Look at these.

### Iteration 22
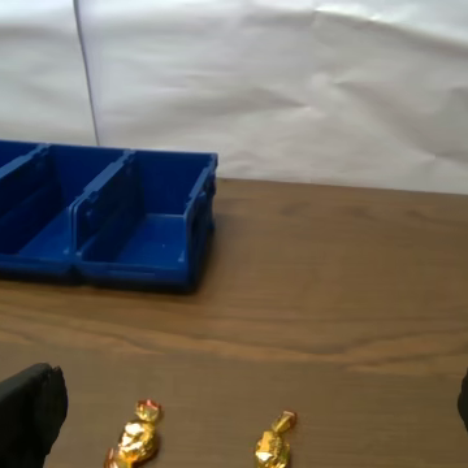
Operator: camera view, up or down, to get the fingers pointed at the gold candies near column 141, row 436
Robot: It's down.
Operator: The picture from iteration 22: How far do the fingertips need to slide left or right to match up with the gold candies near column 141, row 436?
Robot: 79 mm left, roughly.
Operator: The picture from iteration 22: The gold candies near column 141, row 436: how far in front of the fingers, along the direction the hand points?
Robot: About 95 mm along the axis.

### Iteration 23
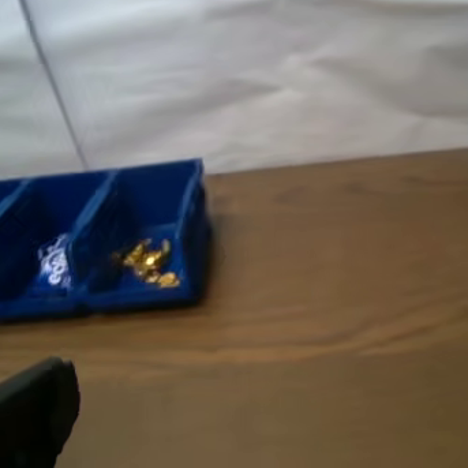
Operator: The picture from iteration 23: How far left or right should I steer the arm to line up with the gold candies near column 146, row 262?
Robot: For the gold candies near column 146, row 262: 156 mm left.
